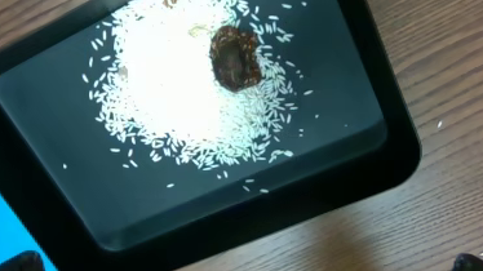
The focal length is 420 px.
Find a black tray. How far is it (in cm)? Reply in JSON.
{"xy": [122, 229], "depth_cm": 34.2}
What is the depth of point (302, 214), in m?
0.300
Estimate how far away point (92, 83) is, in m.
0.299
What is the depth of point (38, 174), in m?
0.321
